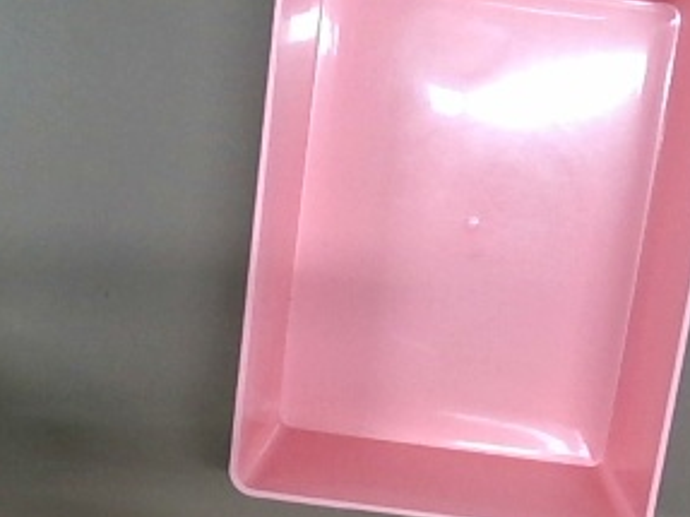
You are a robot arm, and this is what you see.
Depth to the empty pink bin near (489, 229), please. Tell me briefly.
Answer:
Maybe 594 millimetres.
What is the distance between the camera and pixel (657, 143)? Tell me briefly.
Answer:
576 millimetres or so.
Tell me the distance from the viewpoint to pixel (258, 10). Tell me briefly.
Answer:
594 millimetres, roughly.
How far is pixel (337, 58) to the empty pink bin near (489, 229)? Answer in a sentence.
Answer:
I get 142 millimetres.
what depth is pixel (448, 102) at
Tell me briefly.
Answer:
587 millimetres.
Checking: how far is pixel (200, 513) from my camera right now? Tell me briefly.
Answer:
Around 639 millimetres.
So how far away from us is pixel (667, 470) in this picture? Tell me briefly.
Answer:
Roughly 602 millimetres from the viewpoint.
